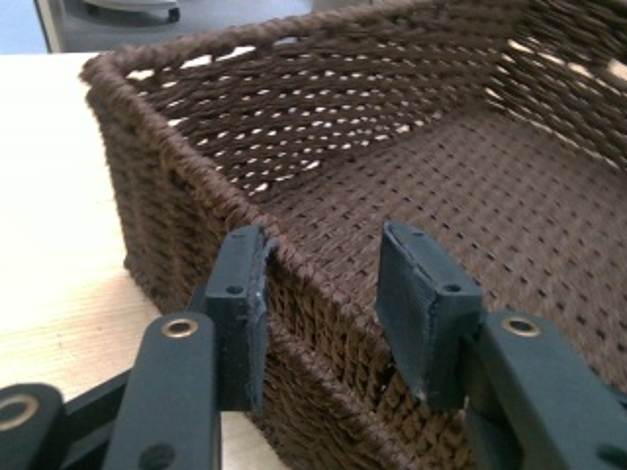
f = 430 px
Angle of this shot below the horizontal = 46°
